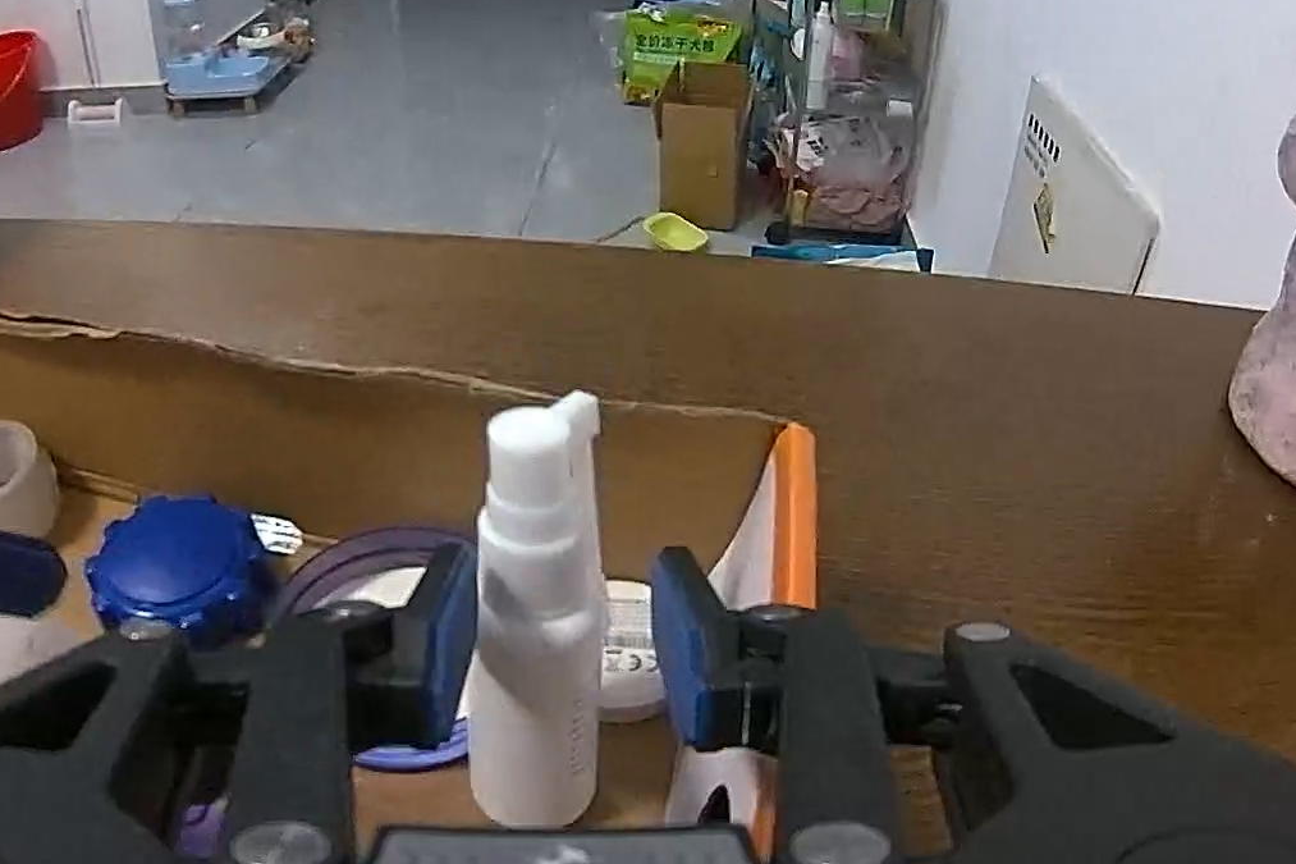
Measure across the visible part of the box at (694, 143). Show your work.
True span ≈ 17.7 cm
Edge pixels: (659, 141), (744, 147)
Span in pixels = √((744 - 659)² + (147 - 141)²) = 85 px
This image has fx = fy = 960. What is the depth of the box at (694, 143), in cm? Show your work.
Depth = focal length × true span / span in pixels = 960 × 17.7 / 85 = 199.9 cm
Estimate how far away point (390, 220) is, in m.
2.09
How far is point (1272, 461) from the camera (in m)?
0.29
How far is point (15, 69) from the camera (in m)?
2.44
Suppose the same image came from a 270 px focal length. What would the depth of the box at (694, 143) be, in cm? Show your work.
Depth = focal length × true span / span in pixels = 270 × 17.7 / 85 = 56.2 cm
